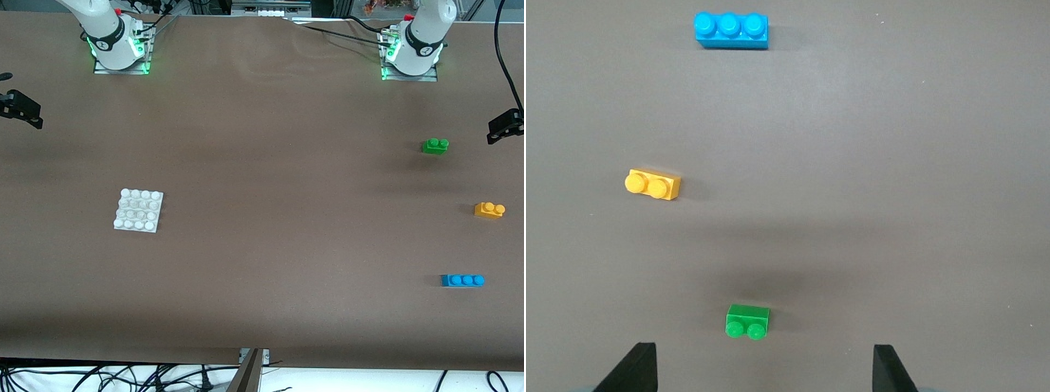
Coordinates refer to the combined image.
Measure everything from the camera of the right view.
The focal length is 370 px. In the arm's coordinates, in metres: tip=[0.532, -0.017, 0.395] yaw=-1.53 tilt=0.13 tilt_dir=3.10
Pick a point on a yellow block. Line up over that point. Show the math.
Yellow block: pixel (653, 185)
Where the gripper would land: (786, 199)
Offset right in the picture ≈ -0.182 m
Offset up in the picture ≈ 0.030 m
Picture right, in the arm's axes = (cos(yaw), sin(yaw)) = (cos(-1.53), sin(-1.53)) = (0.041, -0.999)
Picture up, in the arm's axes = (-sin(yaw), cos(yaw)) = (0.999, 0.041)
Move = offset right * picture right + offset up * picture up = -0.182 * (0.041, -0.999) + 0.030 * (0.999, 0.041) = (0.023, 0.183) m
New position = tip + move = (0.532, -0.017) + (0.023, 0.183) = (0.555, 0.166) m
Length of the move = sqrt(0.023^2 + 0.183^2) = 0.184 m
Lined up before moving (within 0.02 m)? 0.184 >= 0.02, so no
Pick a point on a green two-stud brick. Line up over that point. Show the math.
Green two-stud brick: pixel (747, 321)
Where the gripper would land: (786, 199)
Offset right in the picture ≈ -0.060 m
Offset up in the picture ≈ -0.179 m
Picture right, in the arm's axes = (cos(yaw), sin(yaw)) = (cos(-1.53), sin(-1.53)) = (0.041, -0.999)
Picture up, in the arm's axes = (-sin(yaw), cos(yaw)) = (0.999, 0.041)
Move = offset right * picture right + offset up * picture up = -0.060 * (0.041, -0.999) + (-0.179) * (0.999, 0.041) = (-0.181, 0.053) m
New position = tip + move = (0.532, -0.017) + (-0.181, 0.053) = (0.351, 0.036) m
Length of the move = sqrt((-0.181)^2 + 0.053^2) = 0.189 m
Lined up before moving (within 0.02 m)? 0.189 >= 0.02, so no
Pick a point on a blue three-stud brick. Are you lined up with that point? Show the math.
Blue three-stud brick: pixel (731, 30)
Where the gripper would land: (786, 199)
Offset right in the picture ≈ -0.064 m
Offset up in the picture ≈ 0.228 m
Picture right, in the arm's axes = (cos(yaw), sin(yaw)) = (cos(-1.53), sin(-1.53)) = (0.041, -0.999)
Picture up, in the arm's axes = (-sin(yaw), cos(yaw)) = (0.999, 0.041)
Move = offset right * picture right + offset up * picture up = -0.064 * (0.041, -0.999) + 0.228 * (0.999, 0.041) = (0.225, 0.073) m
New position = tip + move = (0.532, -0.017) + (0.225, 0.073) = (0.757, 0.056) m
Length of the move = sqrt(0.225^2 + 0.073^2) = 0.237 m
Lined up (within 0.02 m)? 0.237 >= 0.02, so no
